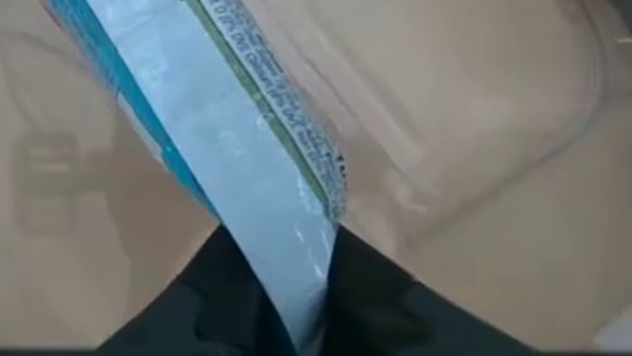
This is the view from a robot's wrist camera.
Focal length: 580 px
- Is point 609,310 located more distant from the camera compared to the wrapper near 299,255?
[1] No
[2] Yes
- 2
